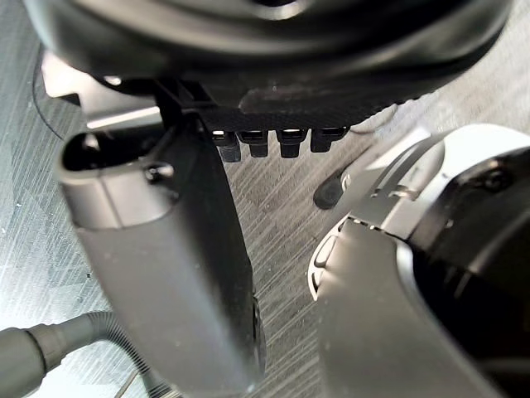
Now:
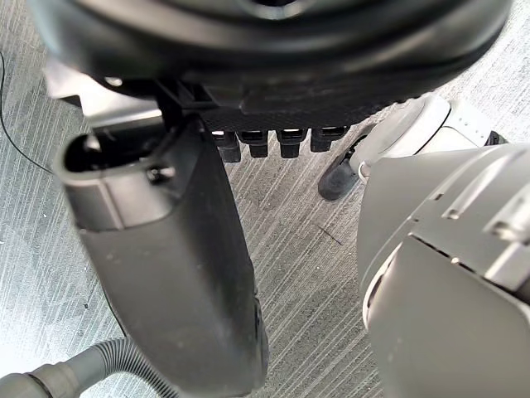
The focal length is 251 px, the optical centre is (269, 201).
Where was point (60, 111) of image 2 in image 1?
hidden
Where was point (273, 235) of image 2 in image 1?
[268, 237]
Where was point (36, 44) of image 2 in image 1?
hidden
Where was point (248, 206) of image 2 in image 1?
[247, 205]
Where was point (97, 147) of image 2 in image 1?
on the gripper
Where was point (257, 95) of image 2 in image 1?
on the gripper
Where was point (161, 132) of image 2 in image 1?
on the gripper
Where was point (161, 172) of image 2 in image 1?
on the gripper
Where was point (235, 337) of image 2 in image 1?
on the gripper
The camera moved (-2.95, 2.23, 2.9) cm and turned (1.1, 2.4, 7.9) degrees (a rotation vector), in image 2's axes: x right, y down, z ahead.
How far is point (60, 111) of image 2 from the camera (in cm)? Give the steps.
Match in image 1: hidden, so can't triangulate
Depth ≈ 79.3 cm
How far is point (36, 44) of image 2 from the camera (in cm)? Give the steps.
Match in image 1: hidden, so can't triangulate
Depth ≈ 78.4 cm
